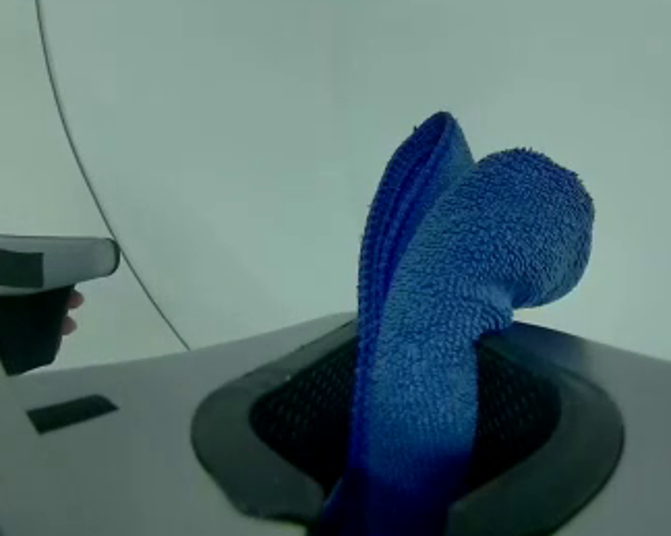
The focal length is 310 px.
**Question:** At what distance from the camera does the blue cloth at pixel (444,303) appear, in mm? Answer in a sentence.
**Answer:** Looking through the camera, the blue cloth at pixel (444,303) is about 81 mm away.

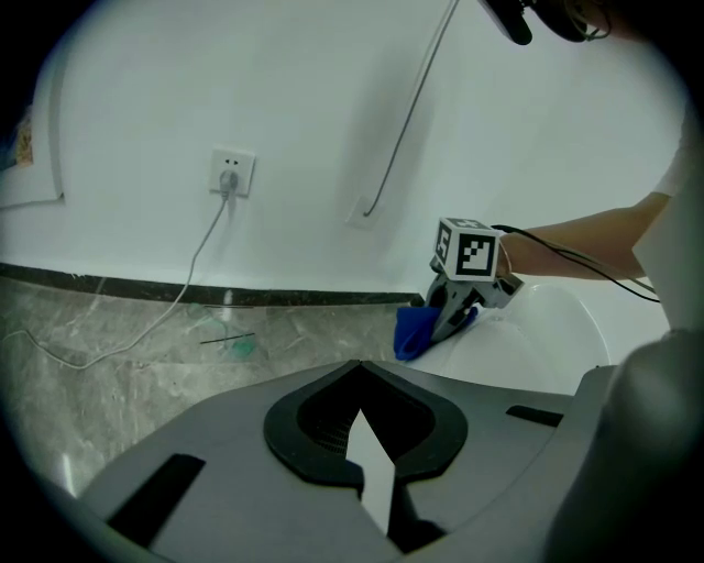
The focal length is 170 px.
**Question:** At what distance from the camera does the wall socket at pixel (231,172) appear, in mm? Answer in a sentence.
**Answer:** Looking through the camera, the wall socket at pixel (231,172) is about 251 mm away.

